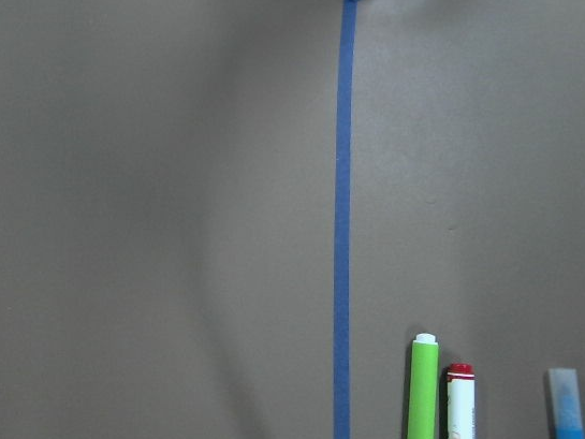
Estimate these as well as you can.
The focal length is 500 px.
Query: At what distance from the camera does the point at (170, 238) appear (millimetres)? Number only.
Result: 318
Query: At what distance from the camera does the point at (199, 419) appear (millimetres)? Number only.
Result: 295
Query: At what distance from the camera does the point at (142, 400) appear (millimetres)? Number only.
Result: 294
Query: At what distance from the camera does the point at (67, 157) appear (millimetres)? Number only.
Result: 324
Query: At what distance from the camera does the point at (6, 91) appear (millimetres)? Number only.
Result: 330
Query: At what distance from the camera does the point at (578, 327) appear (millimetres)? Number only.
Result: 330
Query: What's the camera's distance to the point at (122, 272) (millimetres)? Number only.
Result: 310
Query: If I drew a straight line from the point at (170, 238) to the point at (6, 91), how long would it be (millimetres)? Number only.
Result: 149
